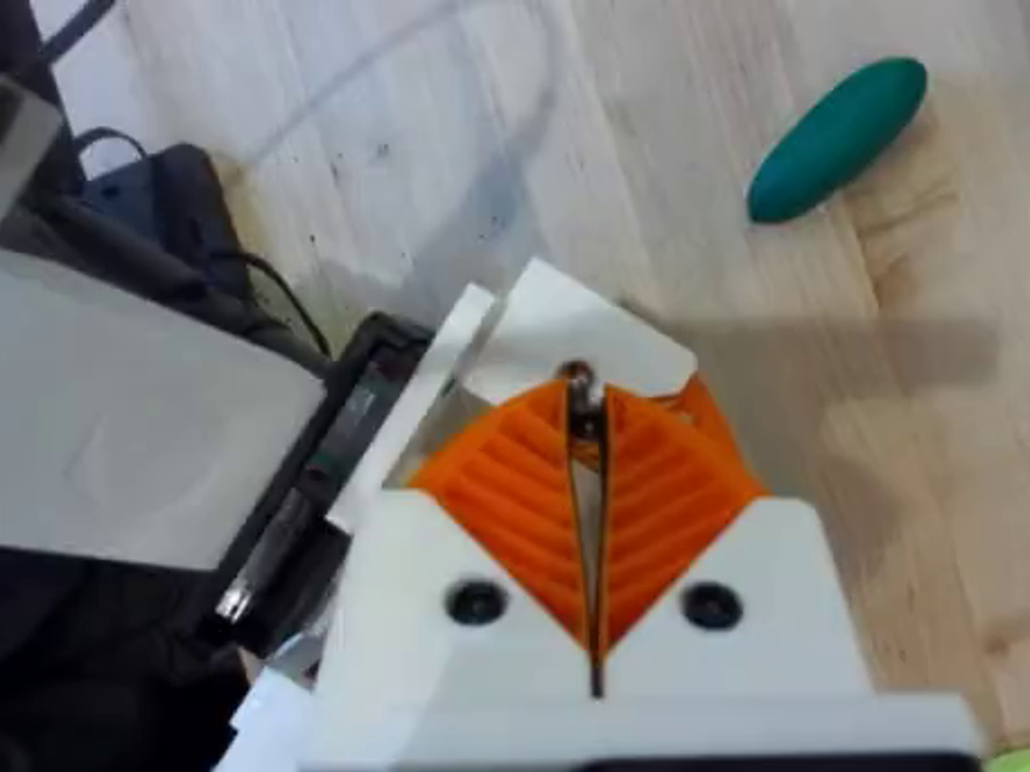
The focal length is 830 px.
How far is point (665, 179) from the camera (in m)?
0.39
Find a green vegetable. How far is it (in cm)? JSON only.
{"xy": [845, 132], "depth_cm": 34.7}
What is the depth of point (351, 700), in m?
0.10
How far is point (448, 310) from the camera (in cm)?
41.2
